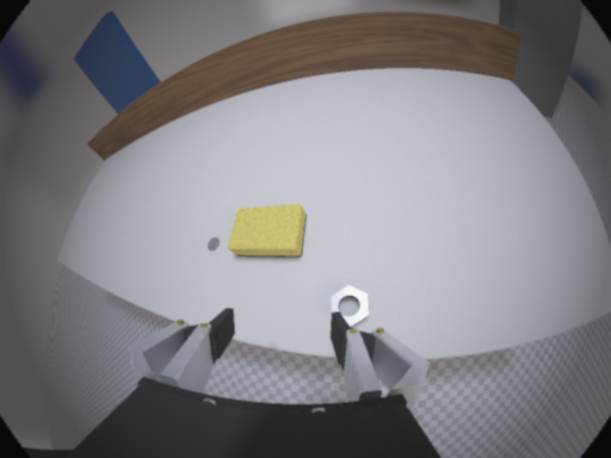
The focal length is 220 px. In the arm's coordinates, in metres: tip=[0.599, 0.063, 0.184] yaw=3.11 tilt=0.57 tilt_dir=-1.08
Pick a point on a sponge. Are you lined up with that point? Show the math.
Sponge: pixel (269, 231)
Spot straight below the gripper: (316, 330)
Error right in the image ≈ -0.054 m
Error up in the image ≈ 0.119 m
Image right, in the arm's axes = (cos(yaw), sin(yaw)) = (cos(3.11), sin(3.11)) = (-1.000, 0.032)
Image up, in the arm's axes = (-sin(yaw), cos(yaw)) = (-0.032, -1.000)
Move = error right × image right + error up × image up = -0.054 × (-1.000, 0.032) + 0.119 × (-0.032, -1.000) = (0.050, -0.121) m
Goal = tip + move = (0.599, 0.063) + (0.050, -0.121) = (0.649, -0.058) m
Length of the move = √(0.050² + (-0.121)²) = 0.131 m
Lined up (within 0.02 m)? 0.131 ≥ 0.02, so no
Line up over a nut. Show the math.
Nut: pixel (351, 292)
Spot straight below the gripper: (316, 330)
Error right in the image ≈ 0.043 m
Error up in the image ≈ 0.038 m
Image right, in the arm's axes = (cos(yaw), sin(yaw)) = (cos(3.11), sin(3.11)) = (-1.000, 0.032)
Image up, in the arm's axes = (-sin(yaw), cos(yaw)) = (-0.032, -1.000)
Move = error right × image right + error up × image up = 0.043 × (-1.000, 0.032) + 0.038 × (-0.032, -1.000) = (-0.044, -0.037) m
Goal = tip + move = (0.599, 0.063) + (-0.044, -0.037) = (0.555, 0.026) m
Length of the move = √((-0.044)² + (-0.037)²) = 0.057 m
Lined up before the move (within 0.02 m)? 0.057 ≥ 0.02, so no
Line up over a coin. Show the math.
Coin: pixel (214, 243)
Spot straight below the gripper: (316, 330)
Error right in the image ≈ -0.165 m
Error up in the image ≈ 0.128 m
Image right, in the arm's axes = (cos(yaw), sin(yaw)) = (cos(3.11), sin(3.11)) = (-1.000, 0.032)
Image up, in the arm's axes = (-sin(yaw), cos(yaw)) = (-0.032, -1.000)
Move = error right × image right + error up × image up = -0.165 × (-1.000, 0.032) + 0.128 × (-0.032, -1.000) = (0.161, -0.133) m
Goal = tip + move = (0.599, 0.063) + (0.161, -0.133) = (0.760, -0.070) m
Length of the move = √(0.161² + (-0.133)²) = 0.209 m
Lined up before the move (within 0.02 m)? 0.209 ≥ 0.02, so no
